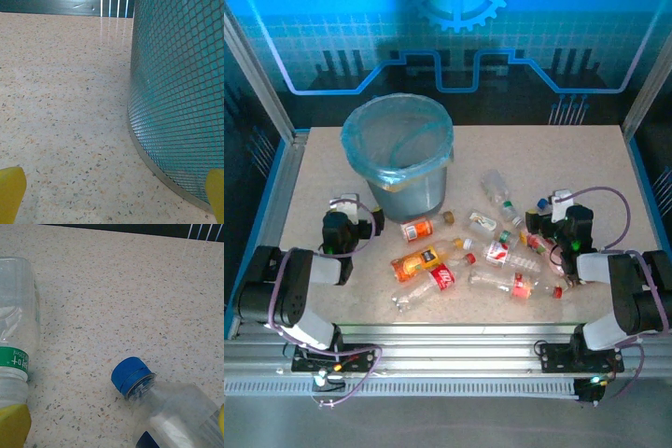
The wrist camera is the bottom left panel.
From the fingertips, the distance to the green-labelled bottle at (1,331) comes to 13.0 cm.
